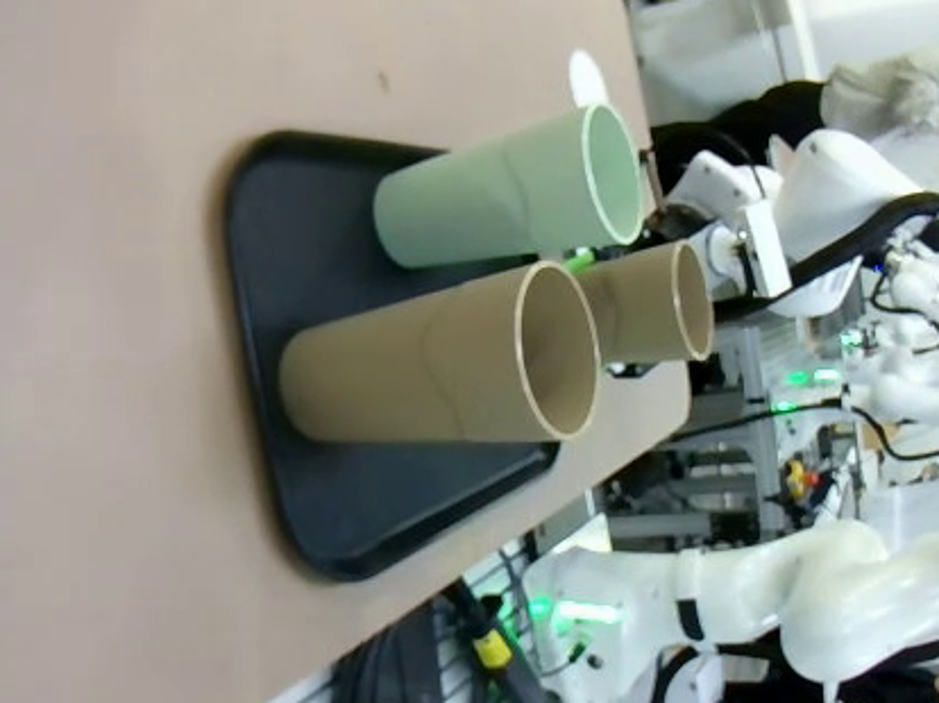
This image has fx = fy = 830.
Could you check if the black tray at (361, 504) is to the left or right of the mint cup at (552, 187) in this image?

left

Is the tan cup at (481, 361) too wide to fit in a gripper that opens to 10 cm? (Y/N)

N

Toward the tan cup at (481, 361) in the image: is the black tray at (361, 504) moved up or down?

up

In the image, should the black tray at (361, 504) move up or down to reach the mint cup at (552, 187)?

up

